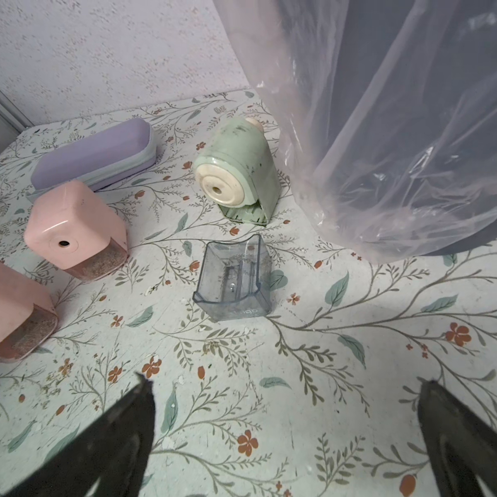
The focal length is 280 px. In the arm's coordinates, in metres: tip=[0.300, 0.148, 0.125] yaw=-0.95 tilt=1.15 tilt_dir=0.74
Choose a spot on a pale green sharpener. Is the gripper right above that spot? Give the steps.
Pale green sharpener: at (232, 166)
Going straight down, the gripper lands at: (336, 440)
Error right in the picture: about -0.057 m
Error up in the picture: about 0.173 m
Picture right, in the arm's axes = (cos(yaw), sin(yaw)) = (cos(-0.95), sin(-0.95)) = (0.582, -0.813)
Picture up, in the arm's axes = (-sin(yaw), cos(yaw)) = (0.813, 0.582)
Move = error right * picture right + error up * picture up = -0.057 * (0.582, -0.813) + 0.173 * (0.813, 0.582) = (0.107, 0.147) m
Target = tip + move = (0.300, 0.148) + (0.107, 0.147) = (0.407, 0.295) m
Length of the move = sqrt(0.107^2 + 0.147^2) = 0.182 m
Lined up (within 0.02 m)? 0.182 >= 0.02, so no
